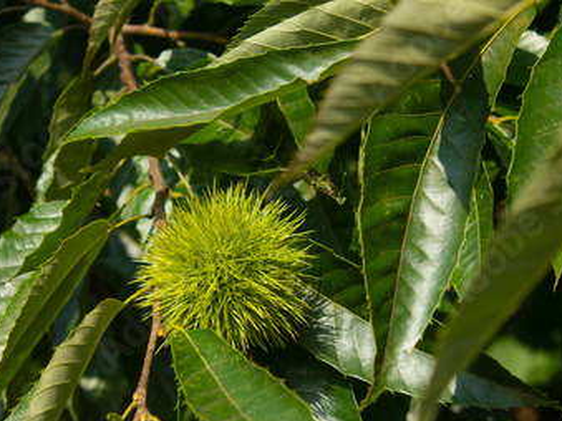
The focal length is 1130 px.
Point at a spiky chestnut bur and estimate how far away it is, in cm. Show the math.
Location: (227, 269)
Opposite edges: (146, 246), (300, 290)
Span in the image = sqrt((300 - 146)**2 + (290 - 246)**2) = 160 px
True span ~ 5.9 cm
Distance from the camera = focal length * true span / span in the image = 1130 * 5.9 / 160 = 41.7 cm
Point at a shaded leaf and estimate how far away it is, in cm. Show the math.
Location: (421, 193)
Opposite edges: (372, 398), (518, 17)
Span in the image = sqrt((518 - 372)**2 + (398 - 17)**2) = 408 px
True span ~ 13.7 cm
Distance from the camera = focal length * true span / span in the image = 1130 * 13.7 / 408 = 37.9 cm
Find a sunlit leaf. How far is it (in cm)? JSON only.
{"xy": [5, 350], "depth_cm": 39.3}
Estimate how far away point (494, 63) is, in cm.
39.2
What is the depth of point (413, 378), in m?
0.405
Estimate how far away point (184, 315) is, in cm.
42.7
